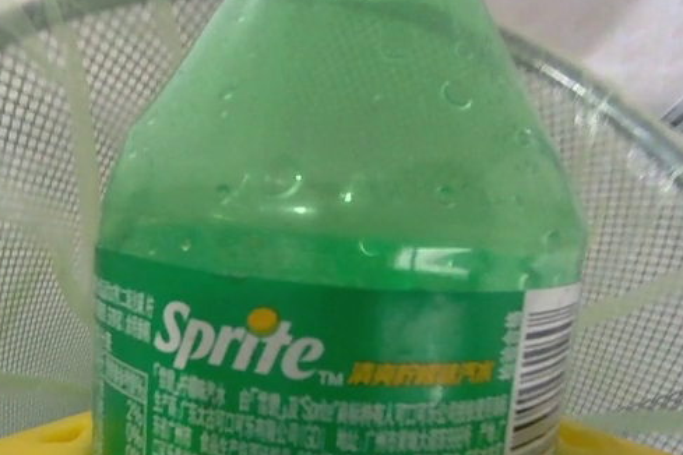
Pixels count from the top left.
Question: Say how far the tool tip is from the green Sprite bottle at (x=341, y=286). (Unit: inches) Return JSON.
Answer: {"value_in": 2.0}

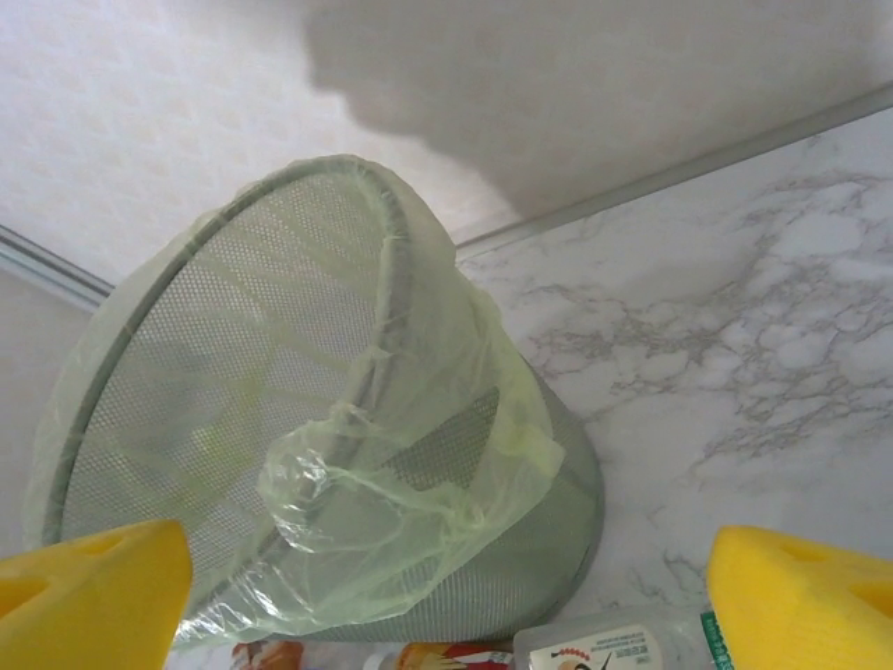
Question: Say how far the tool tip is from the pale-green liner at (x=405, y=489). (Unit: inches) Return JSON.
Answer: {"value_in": 4.3}

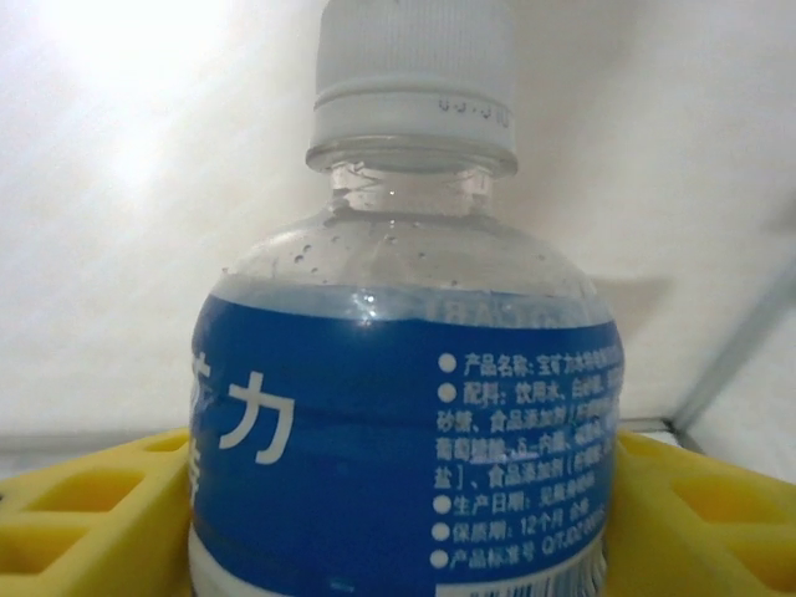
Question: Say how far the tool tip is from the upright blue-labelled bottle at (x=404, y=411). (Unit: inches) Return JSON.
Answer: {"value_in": 1.7}

